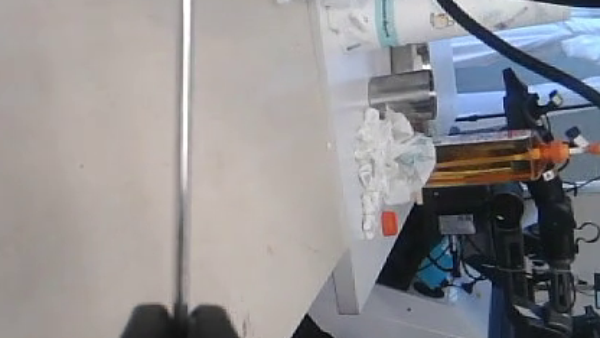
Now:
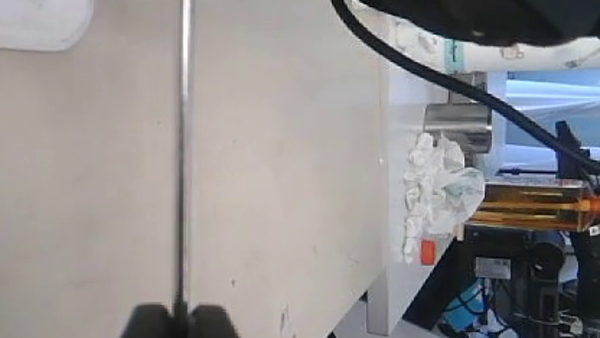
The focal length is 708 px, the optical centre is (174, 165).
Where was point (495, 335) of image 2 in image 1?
[469, 286]
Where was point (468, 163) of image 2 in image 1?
[417, 130]
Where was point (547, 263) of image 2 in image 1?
[507, 213]
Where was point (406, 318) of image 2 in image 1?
[379, 282]
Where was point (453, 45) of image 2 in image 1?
[384, 21]
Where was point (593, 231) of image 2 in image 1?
[547, 176]
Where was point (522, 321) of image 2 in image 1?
[492, 270]
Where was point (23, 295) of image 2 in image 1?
out of view
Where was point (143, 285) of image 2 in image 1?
[87, 334]
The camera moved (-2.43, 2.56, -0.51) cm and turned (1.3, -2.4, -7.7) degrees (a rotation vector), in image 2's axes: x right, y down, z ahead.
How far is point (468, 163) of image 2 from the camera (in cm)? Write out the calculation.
Same point in image 1: (417, 130)
Lens distortion: small
With the camera's turn undone = (417, 130) rotated by (-1.3, 2.4, 7.7) degrees = (452, 181)
Disparity in y = 181 - 163 = 18 px
Pixels from centre = 181 - 165 = 16 px
Depth = (focal length * move down - pixels from centre * move ahead) / disparity = (708 * 2.56 - 16 * (-0.51)) / 18 = (1812.48 - (-8.16)) / 18 = 1820.64 / 18 = 101.1 cm
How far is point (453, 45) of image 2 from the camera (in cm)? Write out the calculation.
Same point in image 1: (384, 21)
Lens distortion: small
With the camera's turn undone = (384, 21) rotated by (-1.3, 2.4, 7.7) degrees = (432, 67)
Disparity in y = 67 - 45 = 22 px
Pixels from centre = 67 - 165 = -98 px
Depth = (focal length * move down - pixels from centre * move ahead) / disparity = (708 * 2.56 - (-98) * (-0.51)) / 22 = (1812.48 - 49.98) / 22 = 1762.5 / 22 = 80.1 cm
